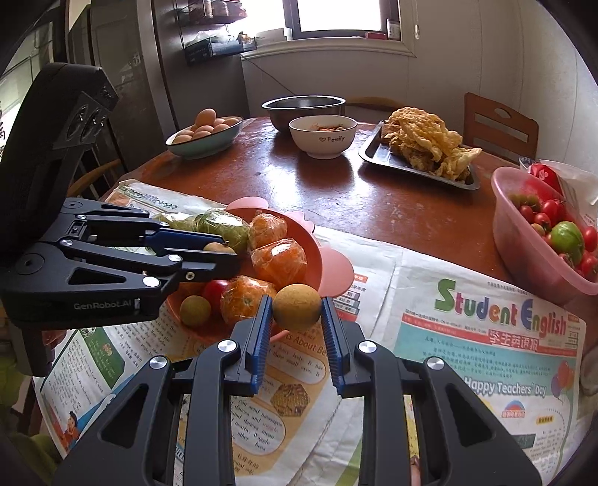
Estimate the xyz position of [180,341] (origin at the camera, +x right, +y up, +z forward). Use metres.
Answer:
(-0.096, -0.078, 0.161)

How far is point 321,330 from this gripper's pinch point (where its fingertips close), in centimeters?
4.5

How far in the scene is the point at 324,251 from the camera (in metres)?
0.184

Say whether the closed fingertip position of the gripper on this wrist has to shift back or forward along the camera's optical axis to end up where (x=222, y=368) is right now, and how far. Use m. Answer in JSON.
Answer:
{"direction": "back", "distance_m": 0.061}

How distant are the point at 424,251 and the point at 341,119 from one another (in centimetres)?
29.9

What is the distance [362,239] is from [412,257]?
0.055 meters

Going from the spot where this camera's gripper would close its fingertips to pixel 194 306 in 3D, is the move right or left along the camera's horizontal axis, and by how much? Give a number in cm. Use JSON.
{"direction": "left", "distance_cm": 7.3}

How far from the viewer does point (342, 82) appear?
36.67 inches

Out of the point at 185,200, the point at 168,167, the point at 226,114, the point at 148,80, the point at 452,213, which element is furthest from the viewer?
the point at 226,114

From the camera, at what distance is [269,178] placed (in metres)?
0.333

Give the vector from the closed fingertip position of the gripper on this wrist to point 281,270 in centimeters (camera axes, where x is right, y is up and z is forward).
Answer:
(-1.2, 2.0, 3.1)

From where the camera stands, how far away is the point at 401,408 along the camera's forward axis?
49 millimetres

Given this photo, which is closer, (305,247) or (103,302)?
(103,302)

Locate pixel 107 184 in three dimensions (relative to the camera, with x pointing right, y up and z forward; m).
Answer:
(-1.395, 0.458, 1.220)

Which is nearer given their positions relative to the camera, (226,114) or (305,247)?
(305,247)

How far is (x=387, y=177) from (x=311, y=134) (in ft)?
0.429

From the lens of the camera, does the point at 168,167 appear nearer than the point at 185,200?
No

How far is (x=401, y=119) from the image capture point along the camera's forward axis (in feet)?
1.031

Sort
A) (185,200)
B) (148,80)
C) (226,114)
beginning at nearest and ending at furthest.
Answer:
(185,200) < (148,80) < (226,114)

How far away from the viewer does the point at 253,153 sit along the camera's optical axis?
417 mm

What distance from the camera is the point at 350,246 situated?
217 millimetres

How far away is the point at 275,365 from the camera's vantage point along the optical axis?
0.478ft

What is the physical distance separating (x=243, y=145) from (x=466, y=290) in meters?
0.475

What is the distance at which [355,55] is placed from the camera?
0.802 meters

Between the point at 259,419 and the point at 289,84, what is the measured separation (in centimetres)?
132.8

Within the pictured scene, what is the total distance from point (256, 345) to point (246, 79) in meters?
1.382

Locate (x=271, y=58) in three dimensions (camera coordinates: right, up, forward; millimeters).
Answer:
(-134, 1005, 914)
